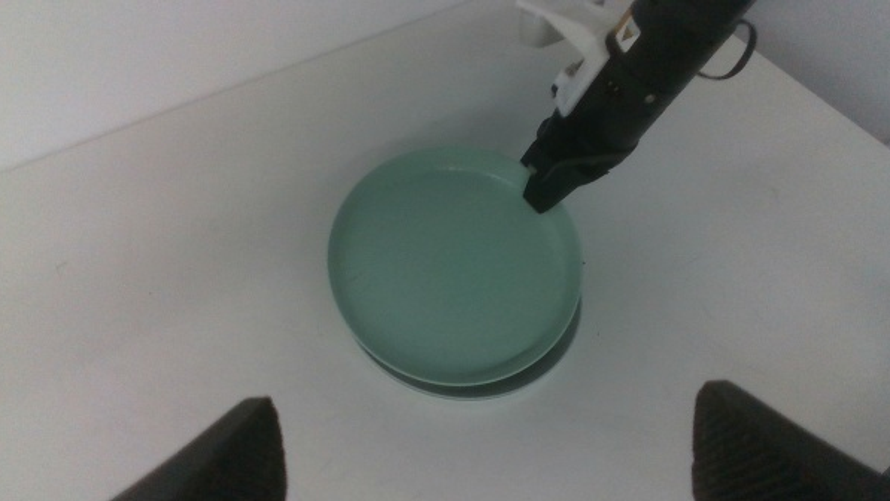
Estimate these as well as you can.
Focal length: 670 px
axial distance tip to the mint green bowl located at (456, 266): 423 mm
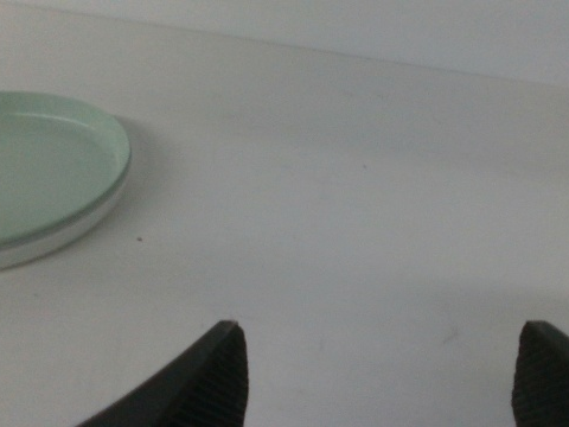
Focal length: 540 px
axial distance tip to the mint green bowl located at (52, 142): 314 mm
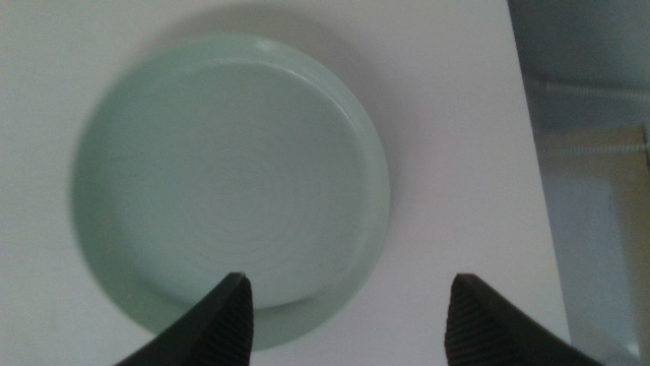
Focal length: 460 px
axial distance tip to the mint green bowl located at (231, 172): 164 mm
